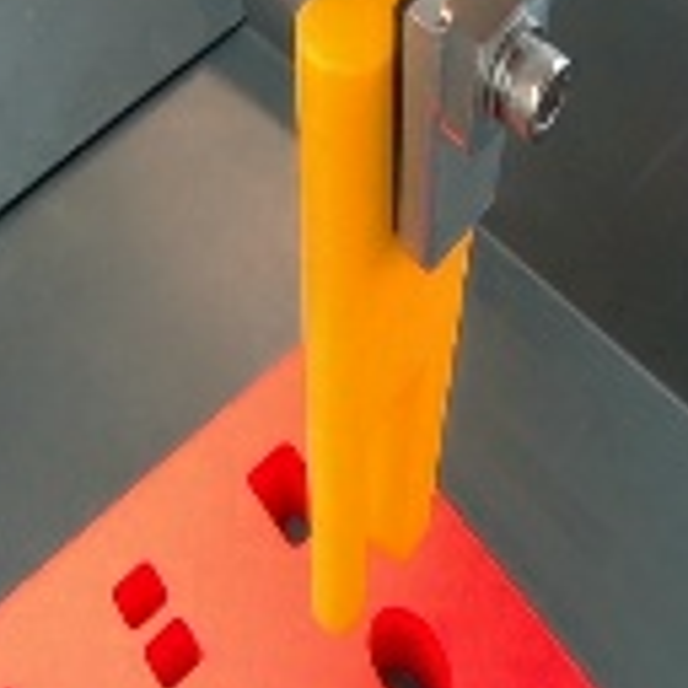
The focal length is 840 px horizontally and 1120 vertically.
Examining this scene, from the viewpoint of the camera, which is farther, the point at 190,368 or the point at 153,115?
the point at 153,115

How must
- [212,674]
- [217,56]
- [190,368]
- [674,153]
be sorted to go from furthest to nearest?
[217,56], [190,368], [674,153], [212,674]

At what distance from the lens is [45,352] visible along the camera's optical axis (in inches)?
18.25

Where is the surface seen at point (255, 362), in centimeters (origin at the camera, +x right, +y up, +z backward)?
(-4.8, -0.8, -45.9)

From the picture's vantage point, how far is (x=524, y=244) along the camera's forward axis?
1.598 ft

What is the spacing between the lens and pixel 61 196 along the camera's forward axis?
51.7cm

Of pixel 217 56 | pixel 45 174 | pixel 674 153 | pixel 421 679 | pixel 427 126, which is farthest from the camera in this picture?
pixel 217 56

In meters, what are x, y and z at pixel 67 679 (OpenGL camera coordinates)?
(-0.109, -0.099, -0.330)

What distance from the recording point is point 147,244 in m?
0.50

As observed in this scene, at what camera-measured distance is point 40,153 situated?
20.52 inches

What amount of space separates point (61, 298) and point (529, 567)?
0.28 m

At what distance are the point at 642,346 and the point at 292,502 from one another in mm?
200

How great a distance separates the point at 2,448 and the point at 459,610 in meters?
0.25

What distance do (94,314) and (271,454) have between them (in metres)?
0.15

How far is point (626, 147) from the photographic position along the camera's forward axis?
0.41 meters

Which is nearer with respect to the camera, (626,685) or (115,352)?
(626,685)

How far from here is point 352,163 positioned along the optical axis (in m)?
0.14

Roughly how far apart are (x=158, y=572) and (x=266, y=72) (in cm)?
30.4

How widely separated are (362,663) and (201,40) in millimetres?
365

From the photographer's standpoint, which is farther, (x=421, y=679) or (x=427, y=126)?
(x=421, y=679)

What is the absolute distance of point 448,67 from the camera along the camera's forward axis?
0.393 feet

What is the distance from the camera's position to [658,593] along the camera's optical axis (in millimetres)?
396

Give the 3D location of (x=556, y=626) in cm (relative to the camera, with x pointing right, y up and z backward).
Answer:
(9.9, -9.9, -38.9)
